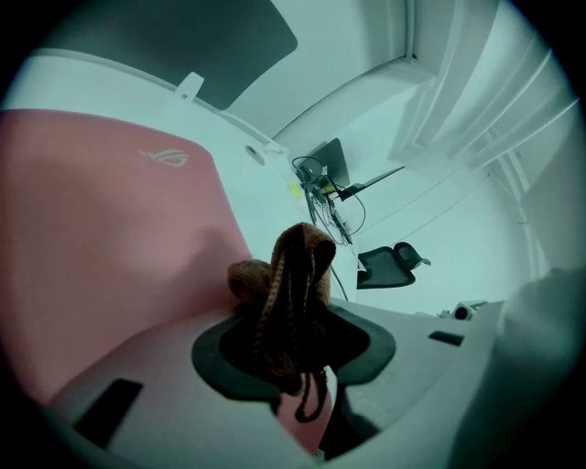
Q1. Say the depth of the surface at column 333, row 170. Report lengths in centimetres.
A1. 82.0 cm

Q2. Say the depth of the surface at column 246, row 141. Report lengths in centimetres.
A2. 31.8 cm

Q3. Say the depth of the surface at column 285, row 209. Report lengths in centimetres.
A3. 29.9 cm

